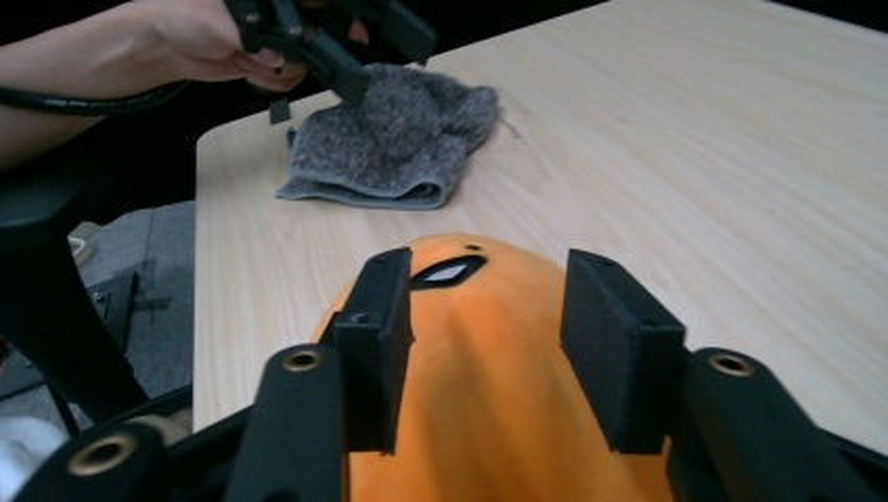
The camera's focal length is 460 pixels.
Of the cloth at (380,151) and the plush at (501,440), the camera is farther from the cloth.
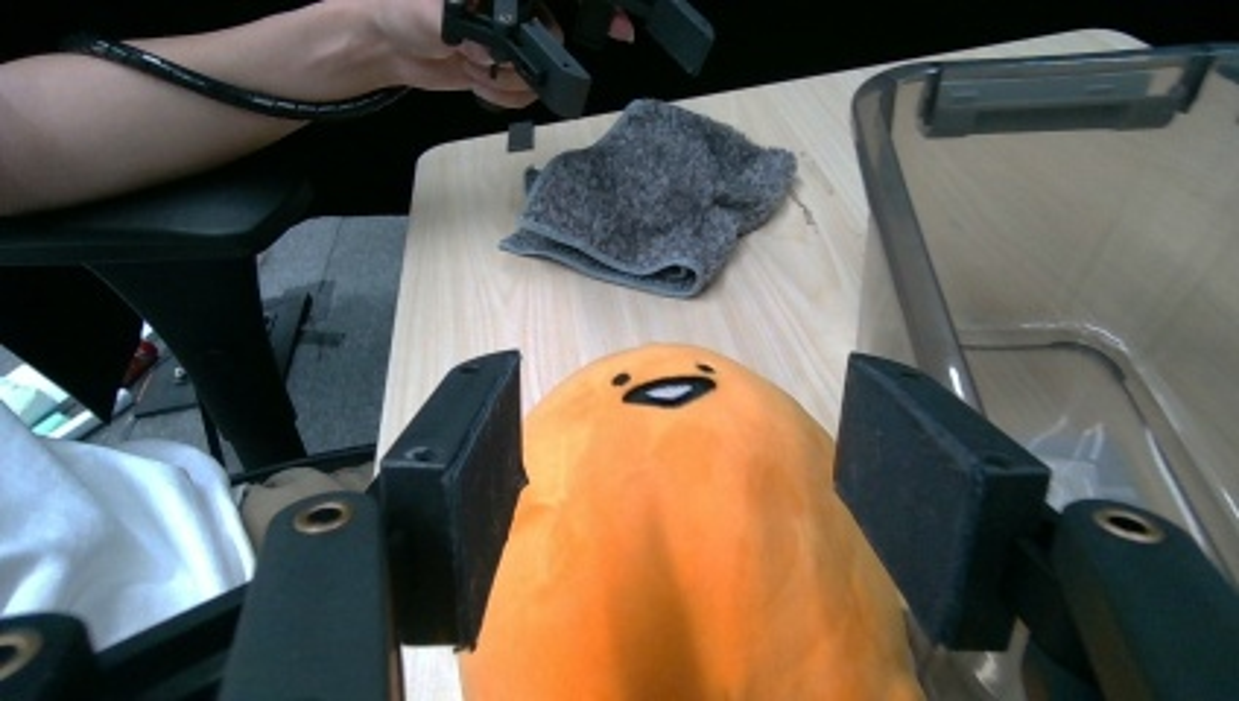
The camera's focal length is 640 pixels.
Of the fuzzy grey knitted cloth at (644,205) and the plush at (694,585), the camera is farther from the fuzzy grey knitted cloth.
